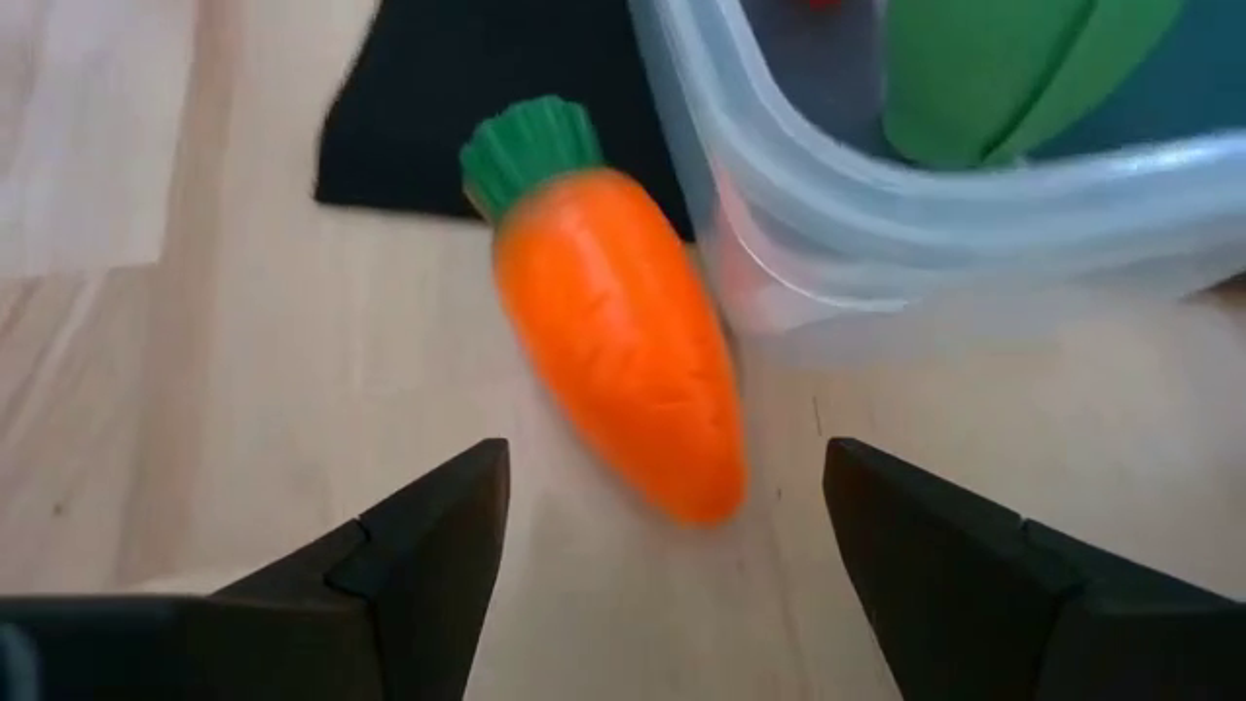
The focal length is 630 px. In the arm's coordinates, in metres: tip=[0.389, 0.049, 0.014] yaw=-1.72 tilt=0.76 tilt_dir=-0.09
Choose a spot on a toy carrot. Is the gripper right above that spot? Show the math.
Toy carrot: at (614, 322)
Spot straight below the gripper: (679, 462)
Gap right in the image ≈ -0.011 m
Gap up in the image ≈ 0.023 m
Image right, in the arm's axes = (cos(yaw), sin(yaw)) = (cos(-1.72), sin(-1.72)) = (-0.149, -0.989)
Image up, in the arm's axes = (-sin(yaw), cos(yaw)) = (0.989, -0.149)
Move = gap right × image right + gap up × image up = -0.011 × (-0.149, -0.989) + 0.023 × (0.989, -0.149) = (0.024, 0.007) m
Goal = tip + move = (0.389, 0.049) + (0.024, 0.007) = (0.413, 0.056) m
Length of the move = √(0.024² + 0.007²) = 0.025 m
Lined up (within 0.02 m)? 0.025 ≥ 0.02, so no
